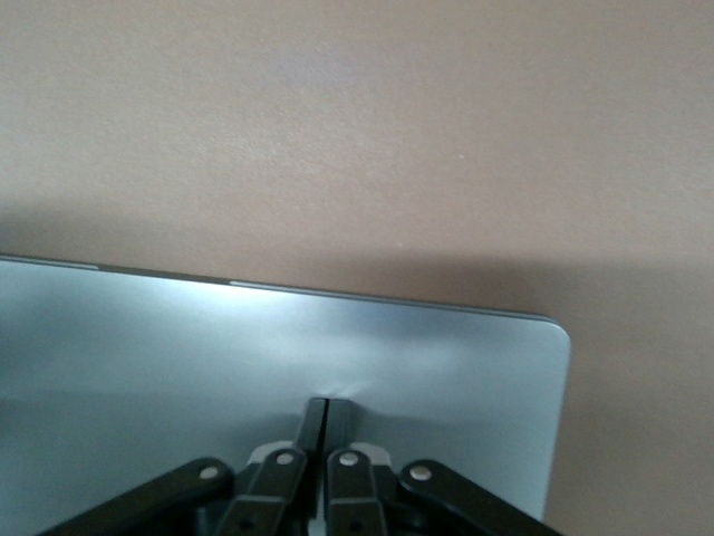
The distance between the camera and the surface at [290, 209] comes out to 16.6 centimeters.
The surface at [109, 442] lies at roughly 17.5 centimeters from the camera.
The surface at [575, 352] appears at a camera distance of 16.4 centimeters.
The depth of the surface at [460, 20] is 15.5 centimeters.
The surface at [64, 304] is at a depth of 17.0 centimeters.
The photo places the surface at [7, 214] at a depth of 17.6 centimeters.
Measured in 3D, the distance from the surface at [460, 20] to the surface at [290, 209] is 9.2 centimeters.
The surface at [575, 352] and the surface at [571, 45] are 11.2 centimeters apart.
